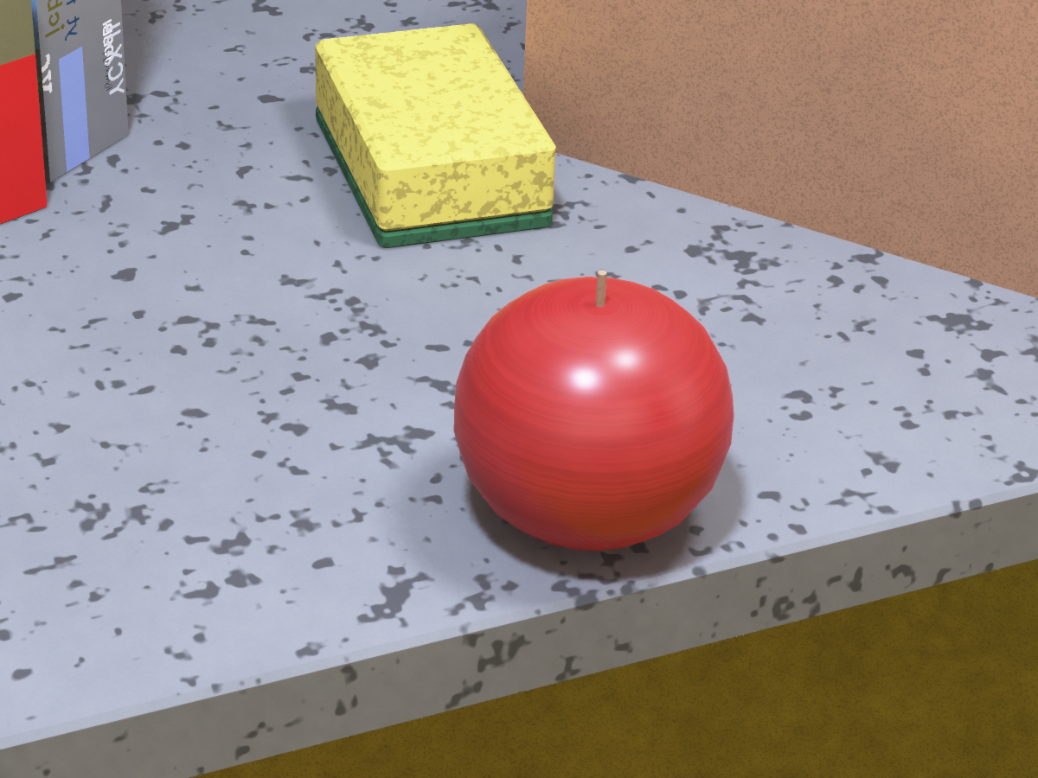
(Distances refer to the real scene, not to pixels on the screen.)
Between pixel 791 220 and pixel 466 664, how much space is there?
24.3 centimetres

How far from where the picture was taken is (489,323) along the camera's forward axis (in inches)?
28.37

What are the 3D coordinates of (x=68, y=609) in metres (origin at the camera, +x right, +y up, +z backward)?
(-0.121, -0.060, -0.705)

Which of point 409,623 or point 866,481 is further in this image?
point 866,481

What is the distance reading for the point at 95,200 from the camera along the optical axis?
34.73 inches

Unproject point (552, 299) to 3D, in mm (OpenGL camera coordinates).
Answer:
(9, 24, -711)

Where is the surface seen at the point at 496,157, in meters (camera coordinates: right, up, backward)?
(-0.007, 0.076, -0.855)

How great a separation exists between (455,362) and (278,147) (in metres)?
0.147

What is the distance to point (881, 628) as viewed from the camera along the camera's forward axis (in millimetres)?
1838

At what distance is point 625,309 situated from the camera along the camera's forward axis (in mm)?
706

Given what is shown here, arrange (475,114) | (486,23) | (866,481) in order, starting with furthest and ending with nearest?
(486,23) > (475,114) > (866,481)

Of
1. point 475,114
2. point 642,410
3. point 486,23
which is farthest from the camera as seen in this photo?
point 486,23

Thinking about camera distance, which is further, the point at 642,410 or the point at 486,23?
the point at 486,23

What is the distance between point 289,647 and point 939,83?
0.290m

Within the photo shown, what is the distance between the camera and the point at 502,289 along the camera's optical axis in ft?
2.774

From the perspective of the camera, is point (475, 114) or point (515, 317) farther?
point (475, 114)

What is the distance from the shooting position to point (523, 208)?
0.870 m

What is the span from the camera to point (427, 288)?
0.844m

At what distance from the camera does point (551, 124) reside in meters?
0.915

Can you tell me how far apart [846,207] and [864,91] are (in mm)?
44

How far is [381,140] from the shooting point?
2.815ft

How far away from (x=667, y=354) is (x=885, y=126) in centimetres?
18.6

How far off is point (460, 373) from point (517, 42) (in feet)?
0.967
